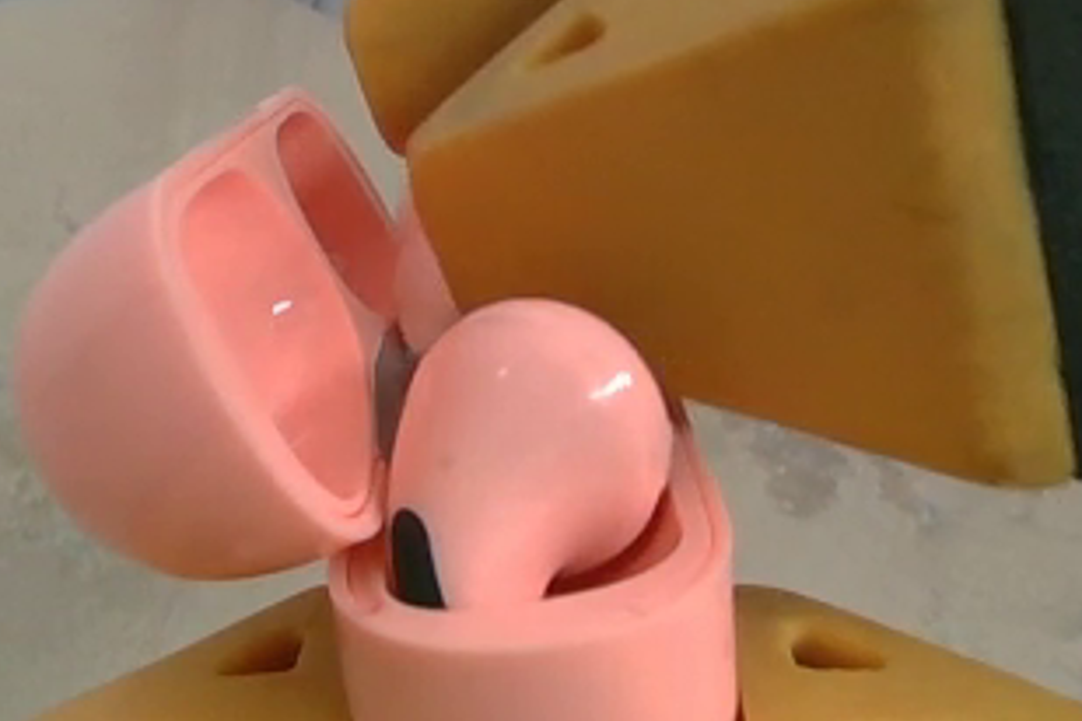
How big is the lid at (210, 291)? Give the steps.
True size: about 2.5 cm
Edges: (189, 576), (222, 136)
Size in the image = sqrt((222 - 189)^2 + (576 - 136)^2) = 441 px
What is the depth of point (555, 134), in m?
0.079
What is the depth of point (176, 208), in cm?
7.0
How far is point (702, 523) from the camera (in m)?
0.071
